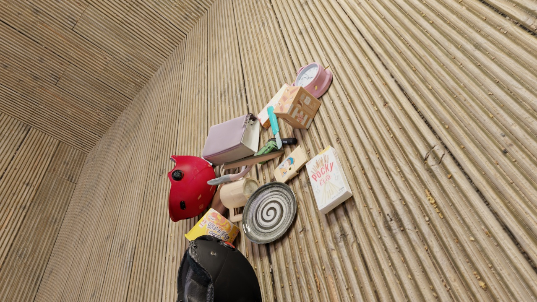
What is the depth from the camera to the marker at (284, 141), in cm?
119.6
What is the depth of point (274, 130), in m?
1.231
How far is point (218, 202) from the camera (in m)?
1.244
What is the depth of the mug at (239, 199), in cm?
115.7
